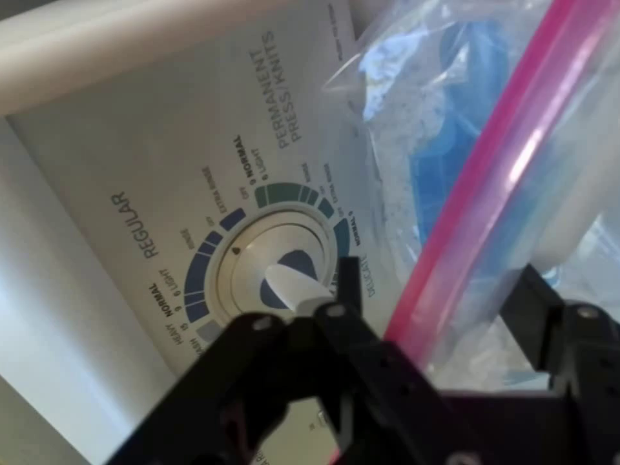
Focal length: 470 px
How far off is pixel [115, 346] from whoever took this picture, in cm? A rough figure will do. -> Roughly 21 centimetres
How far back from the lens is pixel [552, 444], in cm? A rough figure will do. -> Roughly 8 centimetres
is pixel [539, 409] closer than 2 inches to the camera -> No
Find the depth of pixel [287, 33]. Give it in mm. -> Roughly 196 millimetres
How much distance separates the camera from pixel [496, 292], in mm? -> Roughly 146 millimetres
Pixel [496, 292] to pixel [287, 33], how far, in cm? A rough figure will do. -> Roughly 13 centimetres
